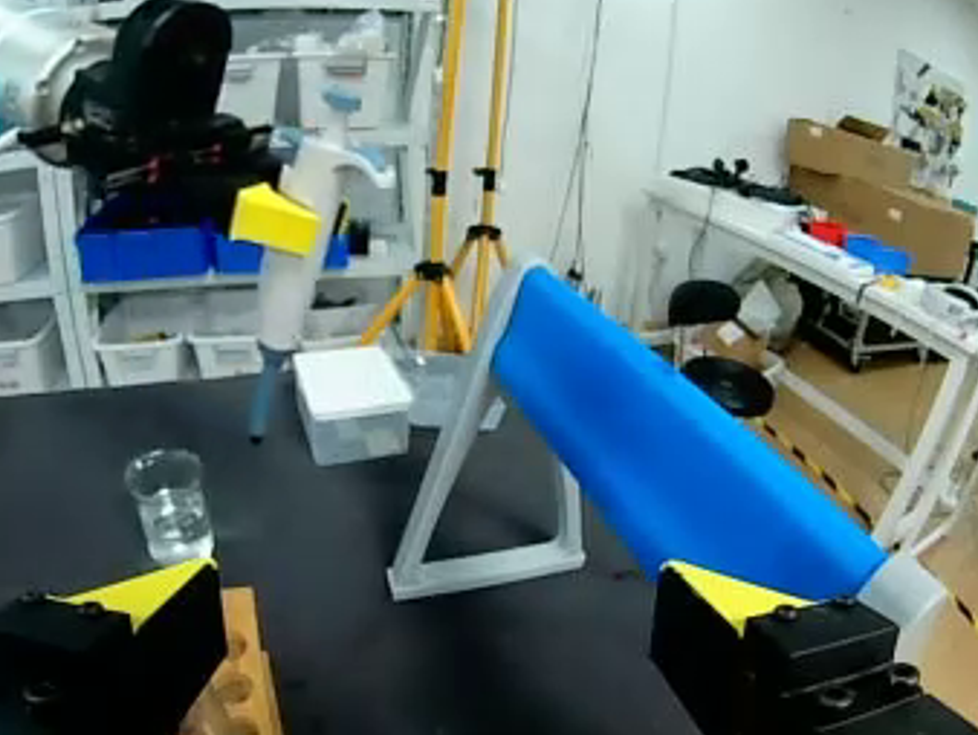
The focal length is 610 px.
Prompt: Let's figure out how wide the white tip box located at (360, 406) is. I need it in centimetres. Round it. Spell it out.
Response: Eleven centimetres

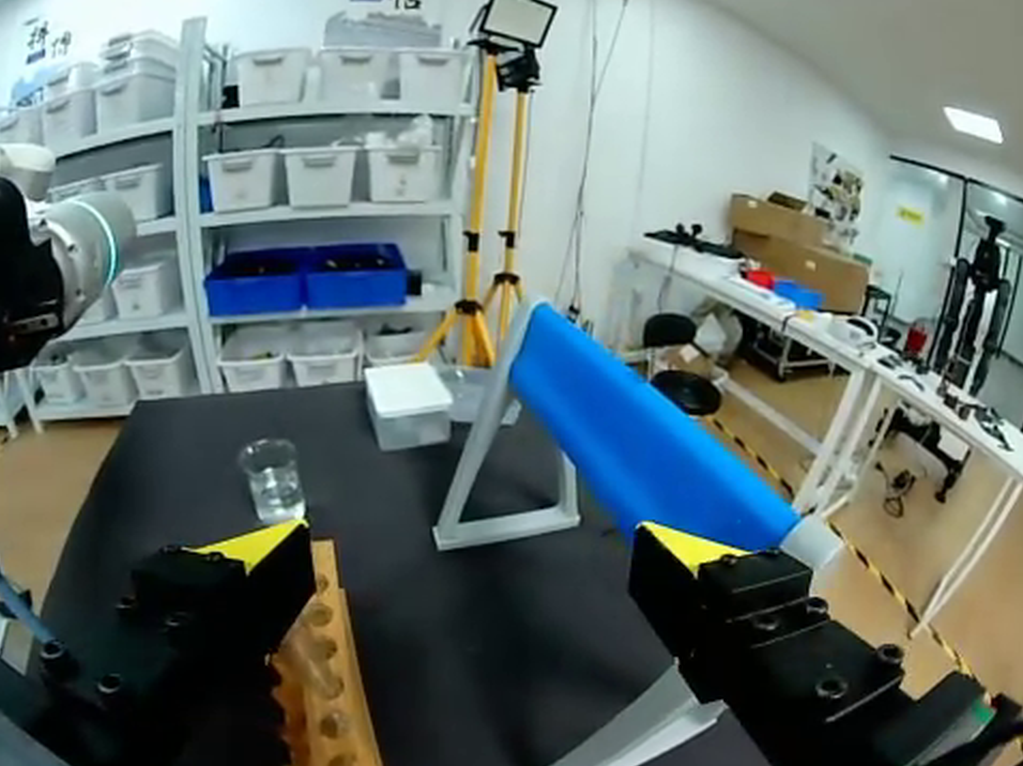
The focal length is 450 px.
Prompt: Let's figure out how wide the white box located at (407, 407) is. I need it in centimetres. Round it. Spell it out.
Response: Eleven centimetres

